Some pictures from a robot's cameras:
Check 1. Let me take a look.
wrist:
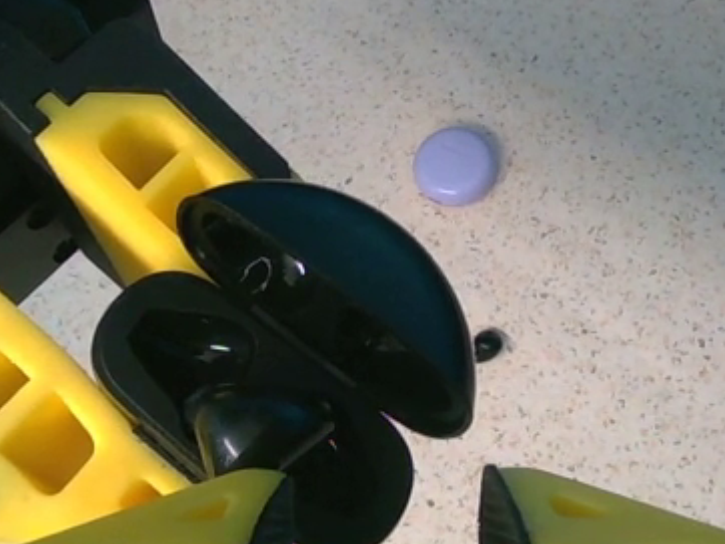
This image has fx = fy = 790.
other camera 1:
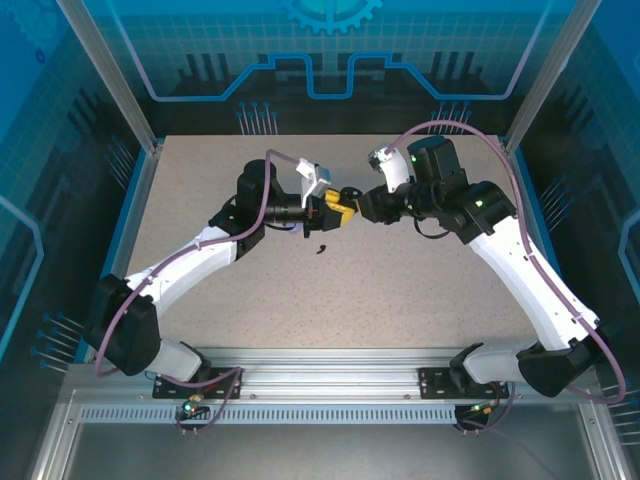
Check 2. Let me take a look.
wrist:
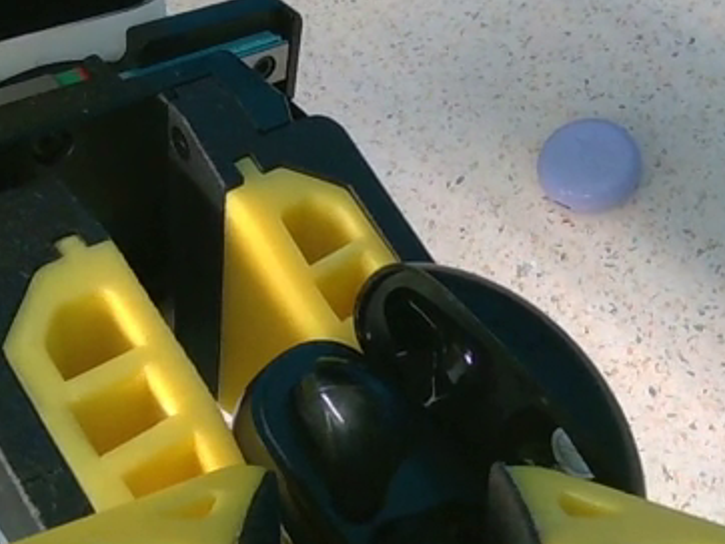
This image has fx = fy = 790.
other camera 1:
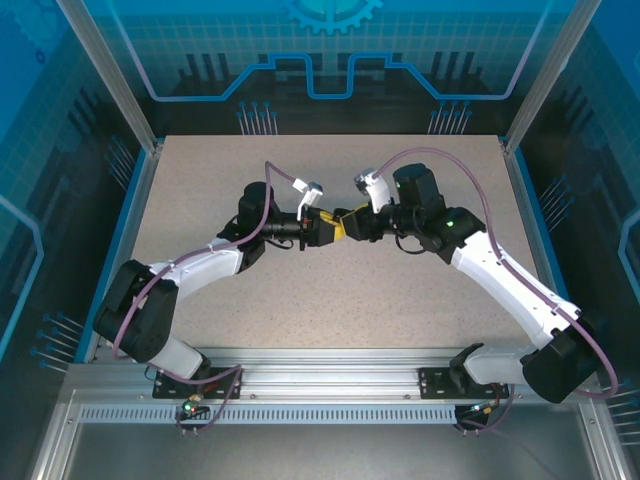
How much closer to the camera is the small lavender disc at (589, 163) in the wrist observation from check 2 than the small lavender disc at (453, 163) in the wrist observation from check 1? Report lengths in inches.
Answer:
3.3 inches
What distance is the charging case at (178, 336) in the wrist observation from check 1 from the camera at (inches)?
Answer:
4.2 inches
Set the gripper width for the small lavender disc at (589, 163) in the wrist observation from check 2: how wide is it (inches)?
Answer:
2.0 inches
